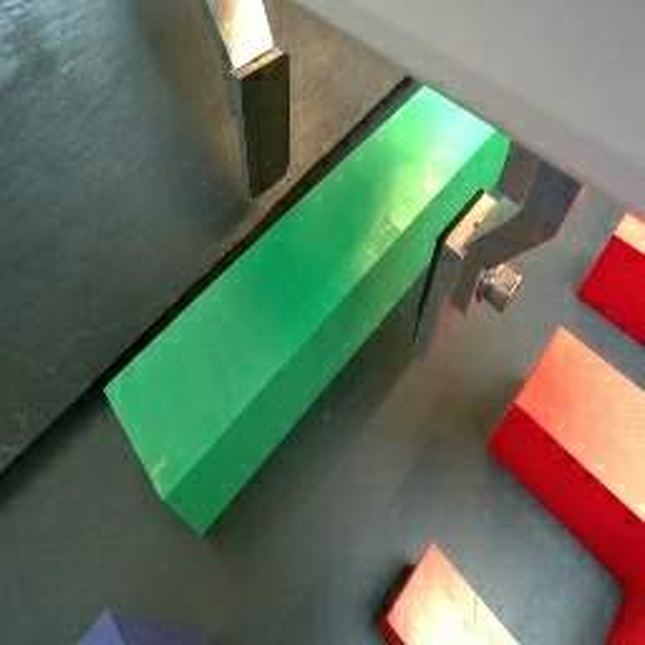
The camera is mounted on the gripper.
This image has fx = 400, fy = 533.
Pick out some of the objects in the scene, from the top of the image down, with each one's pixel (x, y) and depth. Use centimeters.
red block: [616, 285]; 15.9 cm
green rectangular block: [212, 396]; 12.2 cm
red block: [573, 434]; 11.8 cm
red block: [434, 605]; 10.2 cm

